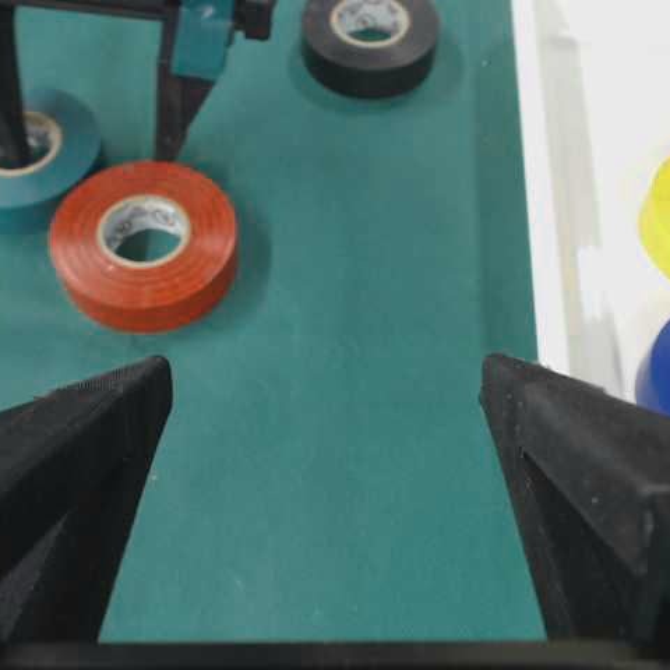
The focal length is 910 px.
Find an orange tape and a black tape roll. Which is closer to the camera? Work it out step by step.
Orange tape: at (130, 296), depth ≈ 34.1 cm
Black tape roll: at (366, 48), depth ≈ 41.3 cm
Compare the depths: 34.1 < 41.3
Answer: orange tape
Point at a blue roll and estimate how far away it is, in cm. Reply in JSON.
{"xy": [6, 201], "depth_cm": 36.3}
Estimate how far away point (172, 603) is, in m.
0.299
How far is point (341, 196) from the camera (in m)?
0.392
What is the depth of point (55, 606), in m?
0.118
